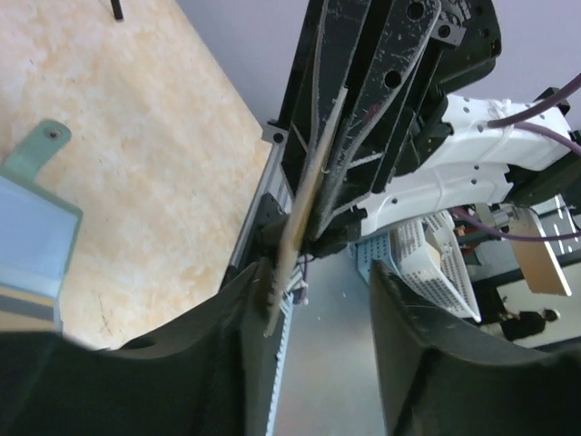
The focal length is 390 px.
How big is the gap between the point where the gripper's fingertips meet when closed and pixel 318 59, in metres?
0.09

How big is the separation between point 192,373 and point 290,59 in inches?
27.88

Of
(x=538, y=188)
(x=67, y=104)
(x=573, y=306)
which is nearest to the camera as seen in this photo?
(x=67, y=104)

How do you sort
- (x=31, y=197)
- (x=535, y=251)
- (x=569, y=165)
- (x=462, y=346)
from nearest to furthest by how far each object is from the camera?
(x=462, y=346)
(x=31, y=197)
(x=569, y=165)
(x=535, y=251)

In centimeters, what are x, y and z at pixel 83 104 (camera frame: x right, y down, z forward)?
(-19.3, -10.7, 38.0)

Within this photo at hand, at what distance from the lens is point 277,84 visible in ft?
2.41

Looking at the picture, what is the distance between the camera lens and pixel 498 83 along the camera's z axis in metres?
0.69

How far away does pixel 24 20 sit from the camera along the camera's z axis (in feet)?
1.17

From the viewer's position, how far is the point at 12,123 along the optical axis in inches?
12.27

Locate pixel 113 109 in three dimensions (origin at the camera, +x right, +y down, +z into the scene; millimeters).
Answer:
(-180, -111, 413)

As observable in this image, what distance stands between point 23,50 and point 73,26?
0.260ft

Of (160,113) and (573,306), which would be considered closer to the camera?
(160,113)

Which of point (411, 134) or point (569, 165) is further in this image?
point (569, 165)

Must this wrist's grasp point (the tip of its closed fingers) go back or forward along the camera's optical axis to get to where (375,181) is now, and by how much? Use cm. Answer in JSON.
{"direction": "forward", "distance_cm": 6.6}

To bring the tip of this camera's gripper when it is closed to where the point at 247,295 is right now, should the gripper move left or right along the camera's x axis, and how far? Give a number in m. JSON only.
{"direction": "left", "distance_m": 0.022}

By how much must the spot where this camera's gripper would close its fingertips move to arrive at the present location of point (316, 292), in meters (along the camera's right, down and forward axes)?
(0.034, 0.107, 0.515)

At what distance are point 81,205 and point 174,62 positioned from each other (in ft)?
0.97

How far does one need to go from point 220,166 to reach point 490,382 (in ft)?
1.73

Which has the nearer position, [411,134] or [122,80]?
[411,134]

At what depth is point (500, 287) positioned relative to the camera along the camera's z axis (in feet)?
16.33

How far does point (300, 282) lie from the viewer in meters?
0.61

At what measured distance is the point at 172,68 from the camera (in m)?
0.54

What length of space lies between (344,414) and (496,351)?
0.60 metres

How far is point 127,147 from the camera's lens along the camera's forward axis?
410 millimetres

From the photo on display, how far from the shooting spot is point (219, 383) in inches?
3.11

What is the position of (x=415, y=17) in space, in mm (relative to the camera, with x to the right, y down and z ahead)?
(55, -89, 170)

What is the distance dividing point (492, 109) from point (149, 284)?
0.37 meters
